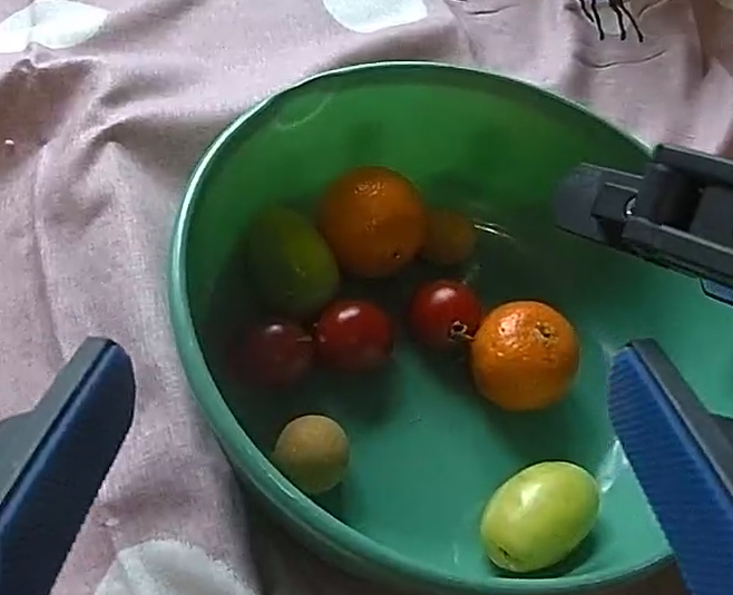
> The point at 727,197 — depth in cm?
10.6 centimeters
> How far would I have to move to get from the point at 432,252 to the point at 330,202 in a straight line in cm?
5.5 centimeters
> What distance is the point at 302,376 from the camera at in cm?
25.4 centimeters
